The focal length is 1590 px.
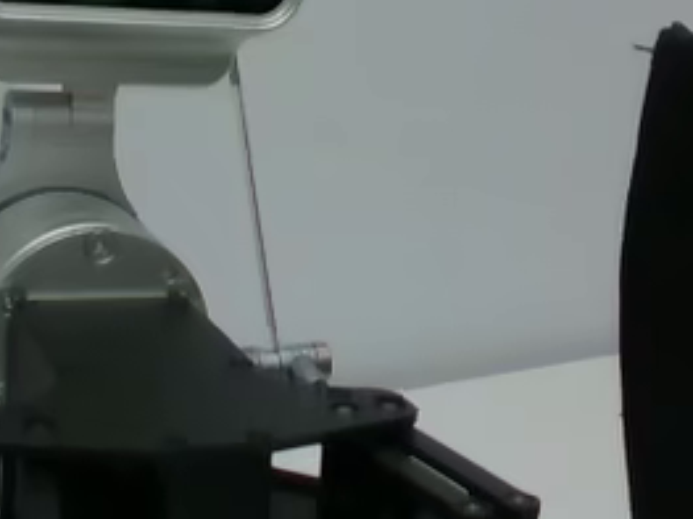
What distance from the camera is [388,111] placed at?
2.615 ft

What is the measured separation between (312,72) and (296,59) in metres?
0.010

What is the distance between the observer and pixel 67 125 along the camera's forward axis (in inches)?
16.57

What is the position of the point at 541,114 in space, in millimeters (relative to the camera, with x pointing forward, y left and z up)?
(814, -99, 74)

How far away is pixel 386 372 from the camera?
0.826 m

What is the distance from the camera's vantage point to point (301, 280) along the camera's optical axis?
806mm

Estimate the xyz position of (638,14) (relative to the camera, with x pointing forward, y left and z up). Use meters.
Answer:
(0.815, -0.149, 0.125)

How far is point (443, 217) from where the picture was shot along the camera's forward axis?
0.815 meters

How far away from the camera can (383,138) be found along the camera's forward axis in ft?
2.622

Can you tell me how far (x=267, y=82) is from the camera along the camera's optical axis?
0.781 meters

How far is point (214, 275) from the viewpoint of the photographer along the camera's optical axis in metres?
0.796

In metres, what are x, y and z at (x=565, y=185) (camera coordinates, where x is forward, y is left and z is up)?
(0.824, -0.112, 0.038)

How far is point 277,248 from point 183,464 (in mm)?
512

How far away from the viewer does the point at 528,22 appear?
31.61 inches

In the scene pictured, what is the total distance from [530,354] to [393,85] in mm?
159
